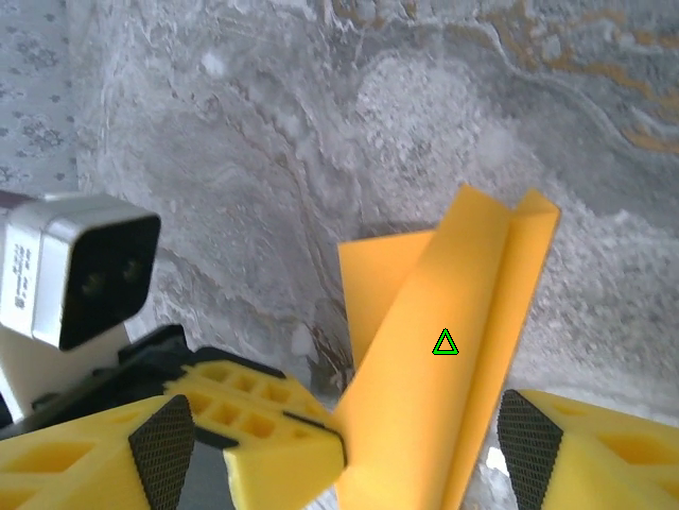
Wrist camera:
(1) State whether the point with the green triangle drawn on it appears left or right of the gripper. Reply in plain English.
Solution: The point with the green triangle drawn on it lies to the gripper's right.
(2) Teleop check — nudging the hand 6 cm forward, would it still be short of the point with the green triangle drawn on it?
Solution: No
